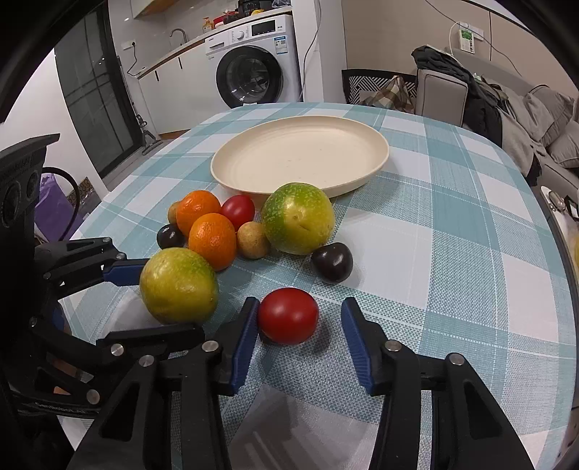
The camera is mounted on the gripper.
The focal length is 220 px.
Need depth of pixel column 133, row 157 from the camera. In m, please. Leave out the unit.
Answer: 1.691
Estimate the distance that separates pixel column 401, row 119 and pixel column 133, row 157. In m, please. Leave out the unit.
Answer: 2.488
Need depth of pixel column 401, row 119 from the camera. In m, please. Leave out the unit.
Answer: 0.333
Depth estimate for pixel column 339, row 66, please. In m, please. Leave out the unit.
Answer: 1.063
